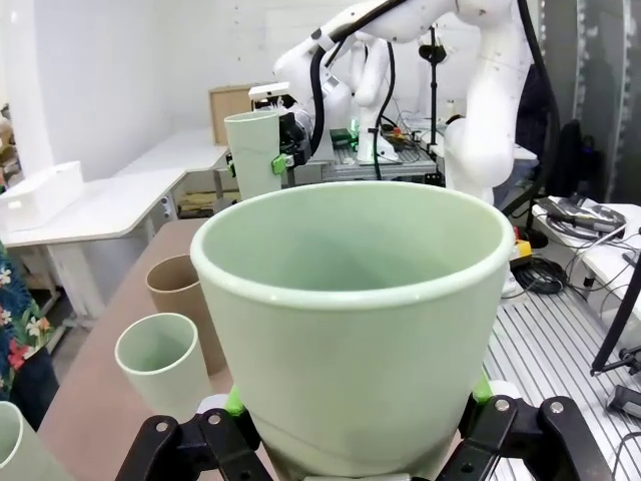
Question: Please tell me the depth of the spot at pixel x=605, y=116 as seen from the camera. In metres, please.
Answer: about 2.228 metres

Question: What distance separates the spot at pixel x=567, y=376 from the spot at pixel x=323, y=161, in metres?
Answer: about 1.485 metres

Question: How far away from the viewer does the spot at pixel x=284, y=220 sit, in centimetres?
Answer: about 11.5 centimetres

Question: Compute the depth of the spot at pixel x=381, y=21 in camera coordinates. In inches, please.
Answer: about 21.5 inches

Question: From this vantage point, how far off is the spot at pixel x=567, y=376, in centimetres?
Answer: about 58.2 centimetres

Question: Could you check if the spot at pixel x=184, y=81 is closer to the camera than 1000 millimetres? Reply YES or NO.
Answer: NO

